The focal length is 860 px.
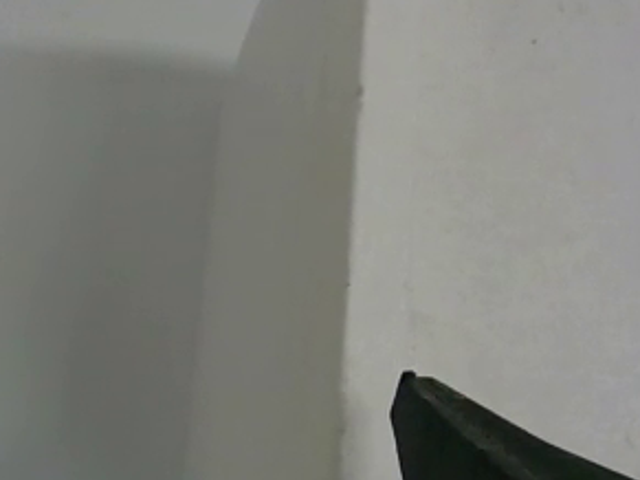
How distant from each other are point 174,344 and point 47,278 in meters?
0.074

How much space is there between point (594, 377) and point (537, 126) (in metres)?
0.065

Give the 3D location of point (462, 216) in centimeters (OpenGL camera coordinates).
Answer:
(3.5, 0.5, -22.5)

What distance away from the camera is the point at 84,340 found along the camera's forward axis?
16.77 inches

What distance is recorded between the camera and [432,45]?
0.233 m

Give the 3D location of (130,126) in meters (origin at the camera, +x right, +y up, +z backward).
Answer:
(-0.102, 0.061, -0.457)

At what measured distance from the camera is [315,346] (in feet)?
0.628

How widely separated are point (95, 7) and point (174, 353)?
0.195 metres

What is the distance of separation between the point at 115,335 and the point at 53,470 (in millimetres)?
74

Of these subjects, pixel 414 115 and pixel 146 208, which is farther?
pixel 146 208

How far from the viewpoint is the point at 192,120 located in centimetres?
46.6

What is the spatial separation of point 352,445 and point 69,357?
0.939ft

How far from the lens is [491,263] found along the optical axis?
0.736 ft

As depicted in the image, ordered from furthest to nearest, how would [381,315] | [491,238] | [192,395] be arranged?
[192,395], [491,238], [381,315]

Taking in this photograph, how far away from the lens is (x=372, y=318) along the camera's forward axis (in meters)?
0.176

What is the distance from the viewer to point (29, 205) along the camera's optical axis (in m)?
0.435

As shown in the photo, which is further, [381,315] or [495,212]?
[495,212]

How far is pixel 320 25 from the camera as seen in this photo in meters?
0.229

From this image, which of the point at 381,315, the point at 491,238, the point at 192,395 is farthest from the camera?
the point at 192,395

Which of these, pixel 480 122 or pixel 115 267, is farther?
pixel 115 267

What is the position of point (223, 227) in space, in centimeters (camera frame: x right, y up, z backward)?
(-4.6, 0.6, -40.8)

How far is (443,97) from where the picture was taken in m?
0.231

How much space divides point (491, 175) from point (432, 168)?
16 millimetres
